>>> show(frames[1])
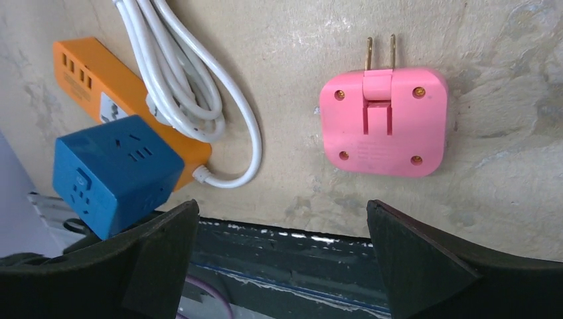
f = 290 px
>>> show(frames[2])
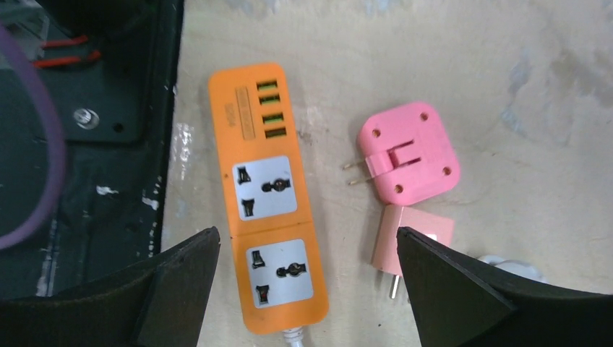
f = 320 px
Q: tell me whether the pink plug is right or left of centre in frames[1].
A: Right.
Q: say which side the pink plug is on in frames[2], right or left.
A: Right.
